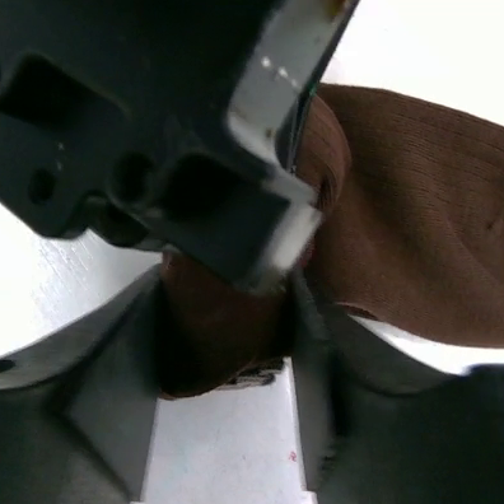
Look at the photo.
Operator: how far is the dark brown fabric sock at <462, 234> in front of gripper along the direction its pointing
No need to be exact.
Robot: Approximately 0.02 m.
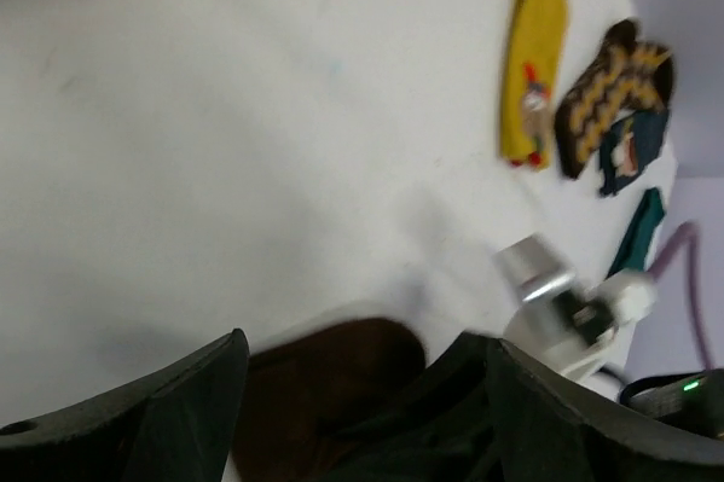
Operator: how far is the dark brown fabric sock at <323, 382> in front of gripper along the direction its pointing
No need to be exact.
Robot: Approximately 0.04 m.
